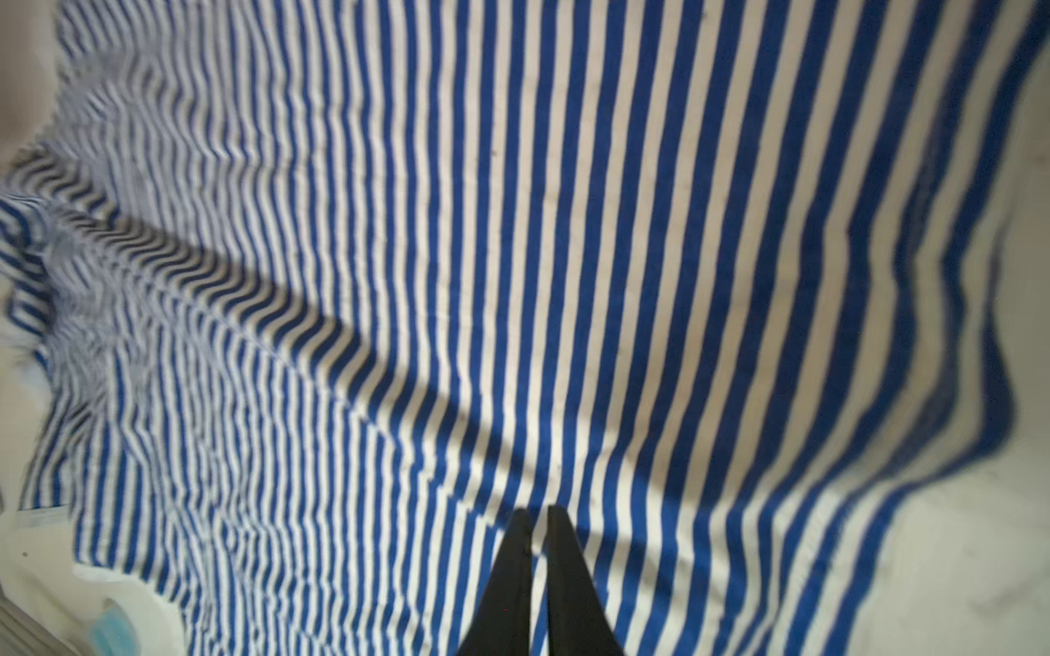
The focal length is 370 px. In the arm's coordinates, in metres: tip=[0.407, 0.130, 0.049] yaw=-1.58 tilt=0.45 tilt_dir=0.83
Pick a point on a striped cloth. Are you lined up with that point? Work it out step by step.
Striped cloth: pixel (432, 265)
Spot straight below the gripper: (564, 459)
Offset right in the image ≈ -0.050 m
Offset up in the image ≈ 0.062 m
Image right, in the arm's axes = (cos(yaw), sin(yaw)) = (cos(-1.58), sin(-1.58)) = (-0.009, -1.000)
Image up, in the arm's axes = (-sin(yaw), cos(yaw)) = (1.000, -0.009)
Move = offset right × image right + offset up × image up = -0.050 × (-0.009, -1.000) + 0.062 × (1.000, -0.009) = (0.062, 0.049) m
Goal = tip + move = (0.407, 0.130) + (0.062, 0.049) = (0.469, 0.179) m
Length of the move = √(0.062² + 0.049²) = 0.079 m
Lined up (within 0.02 m)? 0.079 ≥ 0.02, so no
